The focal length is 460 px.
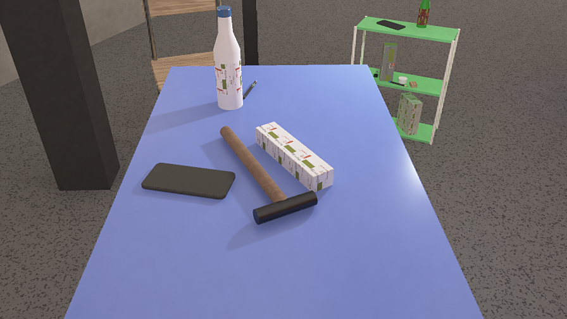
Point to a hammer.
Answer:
(267, 185)

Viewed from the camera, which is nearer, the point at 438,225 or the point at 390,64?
the point at 438,225

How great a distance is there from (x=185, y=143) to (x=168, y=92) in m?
0.25

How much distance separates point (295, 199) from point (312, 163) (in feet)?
0.32

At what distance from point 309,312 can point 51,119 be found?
1872 mm

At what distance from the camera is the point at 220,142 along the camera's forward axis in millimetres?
961

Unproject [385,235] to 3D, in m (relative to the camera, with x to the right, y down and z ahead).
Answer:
(0.164, 0.122, 0.735)

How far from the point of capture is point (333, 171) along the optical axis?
2.700ft

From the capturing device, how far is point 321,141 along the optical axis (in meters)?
0.97

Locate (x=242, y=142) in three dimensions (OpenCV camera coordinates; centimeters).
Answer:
(-8.6, -3.5, 96.1)

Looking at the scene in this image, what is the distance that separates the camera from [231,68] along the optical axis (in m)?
1.02

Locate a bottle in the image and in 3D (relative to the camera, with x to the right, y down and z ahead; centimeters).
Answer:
(227,62), at (-12.4, -21.4, 101.1)

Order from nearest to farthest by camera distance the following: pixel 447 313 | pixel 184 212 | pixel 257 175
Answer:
pixel 447 313, pixel 184 212, pixel 257 175

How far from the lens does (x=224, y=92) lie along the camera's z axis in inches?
41.44

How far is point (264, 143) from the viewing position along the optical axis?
3.046 feet

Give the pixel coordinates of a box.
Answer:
(295, 157)

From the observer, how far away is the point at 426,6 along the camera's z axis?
7.968 ft

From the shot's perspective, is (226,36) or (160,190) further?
(226,36)

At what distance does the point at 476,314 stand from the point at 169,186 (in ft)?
1.76

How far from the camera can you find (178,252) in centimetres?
70.3

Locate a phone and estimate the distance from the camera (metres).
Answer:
(189, 180), 0.838 metres
